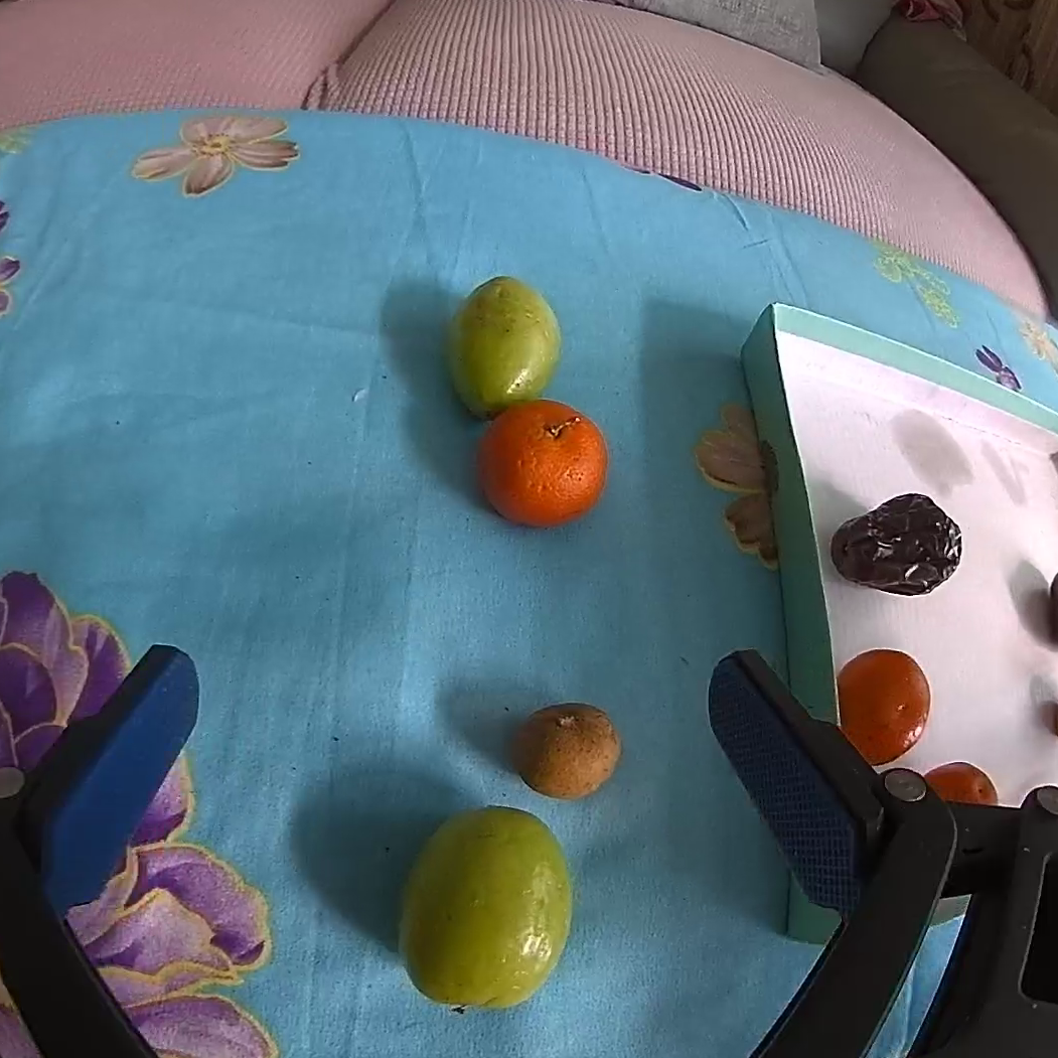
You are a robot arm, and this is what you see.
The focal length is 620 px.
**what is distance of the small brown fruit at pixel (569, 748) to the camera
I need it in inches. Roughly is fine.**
Around 5 inches.

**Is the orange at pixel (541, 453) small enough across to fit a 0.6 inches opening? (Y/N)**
N.

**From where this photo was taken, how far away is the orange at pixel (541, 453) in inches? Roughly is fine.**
Around 7 inches.

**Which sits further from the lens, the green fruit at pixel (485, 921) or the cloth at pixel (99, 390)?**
The cloth.

